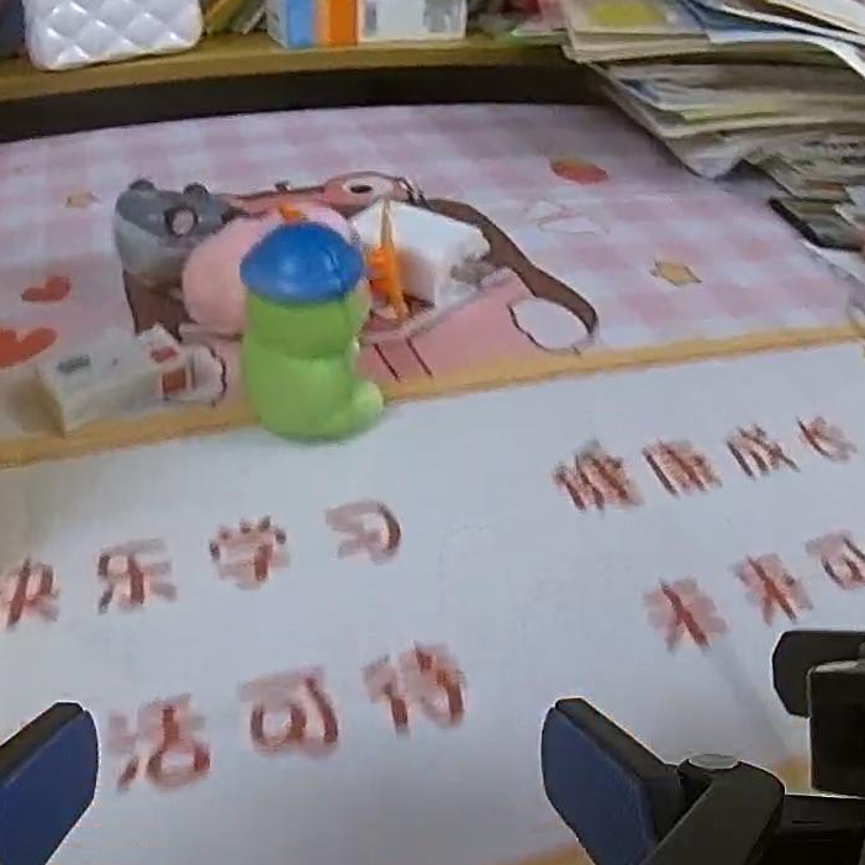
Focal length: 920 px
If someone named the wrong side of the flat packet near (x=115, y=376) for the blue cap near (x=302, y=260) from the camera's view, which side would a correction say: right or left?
right

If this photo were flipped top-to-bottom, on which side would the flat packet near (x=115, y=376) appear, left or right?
left

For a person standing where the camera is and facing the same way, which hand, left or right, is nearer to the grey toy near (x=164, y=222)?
left

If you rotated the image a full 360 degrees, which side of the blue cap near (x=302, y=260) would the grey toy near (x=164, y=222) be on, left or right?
left

